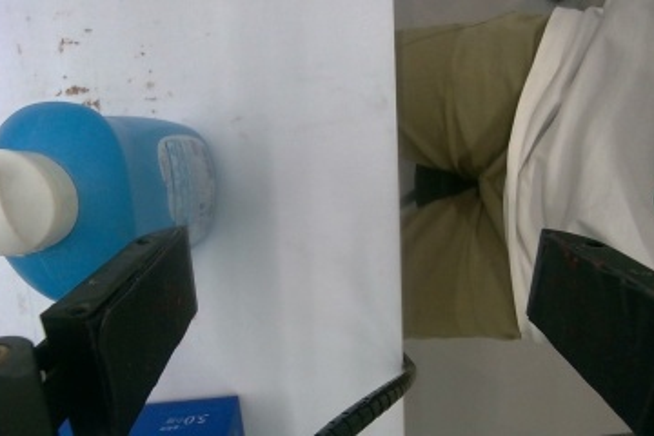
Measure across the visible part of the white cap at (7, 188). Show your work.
True size ≈ 2.9 cm
Edges: (7, 149), (7, 255)
Size in pixels = 255 - 149 = 106 px
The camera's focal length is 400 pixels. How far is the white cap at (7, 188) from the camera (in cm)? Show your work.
Distance from the camera = focal length × true size / size in pixels = 400 × 2.9 / 106 = 10.9 cm
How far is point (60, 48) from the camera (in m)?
0.276
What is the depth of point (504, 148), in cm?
38.2
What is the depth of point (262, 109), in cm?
28.4
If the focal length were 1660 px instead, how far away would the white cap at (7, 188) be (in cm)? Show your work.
Distance from the camera = focal length × true size / size in pixels = 1660 × 2.9 / 106 = 45.4 cm
